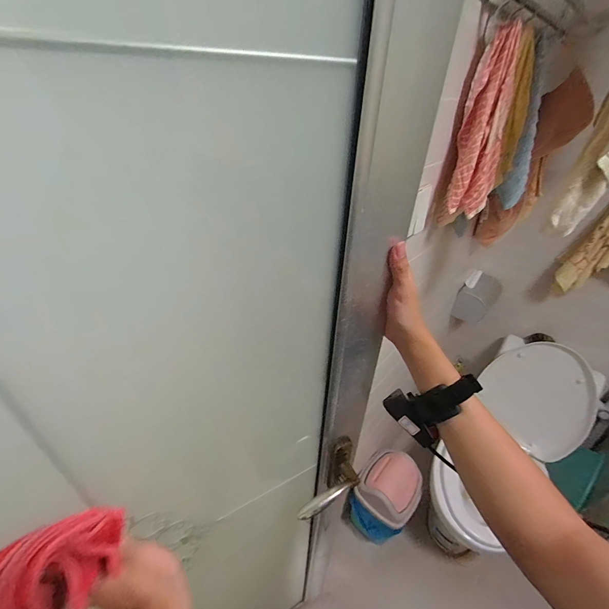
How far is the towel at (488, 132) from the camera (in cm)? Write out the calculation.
Edges: (506, 23), (463, 215)
Physical span ≈ 35.2 cm
Span in pixels = √((506 − 463)² + (215 − 23)²) = 197 px
Focal length ≈ 310 px
Distance from the camera = focal length × physical span / span in pixels = 310 × 35.2 / 197 = 55.4 cm
